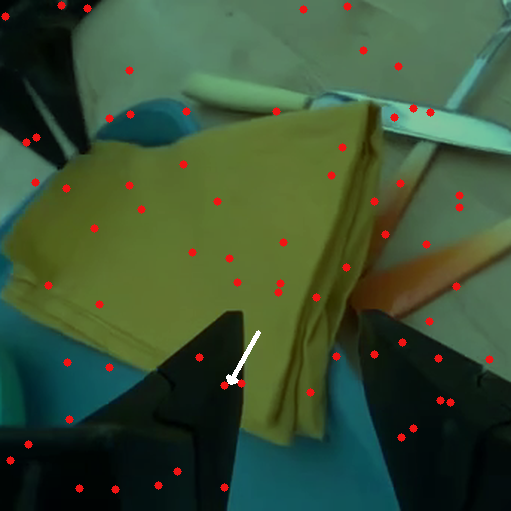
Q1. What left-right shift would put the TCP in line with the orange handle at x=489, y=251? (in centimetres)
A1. right 7.1

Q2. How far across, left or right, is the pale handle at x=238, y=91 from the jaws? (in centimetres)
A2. left 1.9

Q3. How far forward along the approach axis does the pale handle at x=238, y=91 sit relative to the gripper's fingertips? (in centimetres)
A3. 19.8

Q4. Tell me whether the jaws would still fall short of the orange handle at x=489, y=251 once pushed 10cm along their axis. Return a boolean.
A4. False

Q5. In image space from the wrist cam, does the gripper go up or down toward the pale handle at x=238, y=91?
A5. up

